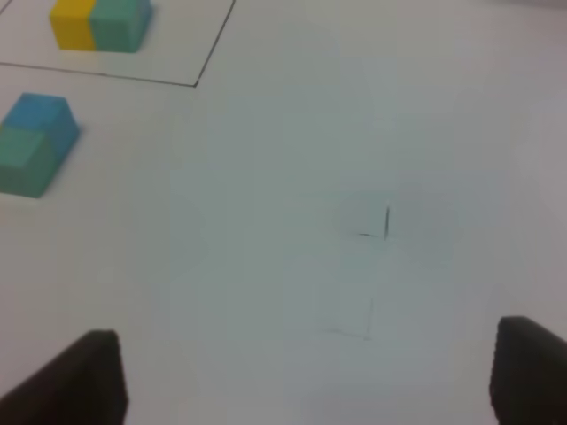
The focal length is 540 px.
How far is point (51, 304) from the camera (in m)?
0.382
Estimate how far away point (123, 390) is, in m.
0.119
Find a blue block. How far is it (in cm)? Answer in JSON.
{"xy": [38, 112], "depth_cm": 43.4}
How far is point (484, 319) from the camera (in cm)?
37.1
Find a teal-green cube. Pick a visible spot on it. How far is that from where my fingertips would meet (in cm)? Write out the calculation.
Where the fingertips would meet: pixel (296, 347), depth ≈ 12.0 cm
Teal-green cube: pixel (28, 161), depth ≈ 40.8 cm
Forward = object depth - fingertip depth = 40.8 - 12.0 = 28.8 cm
Right of the fingertips ≈ -19.5 cm
Down from the fingertips ≈ -6.9 cm
Distance = √(forward² + right² + down²) = √(28.8² + (-19.5)² + (-6.9)²) = 35.5 cm
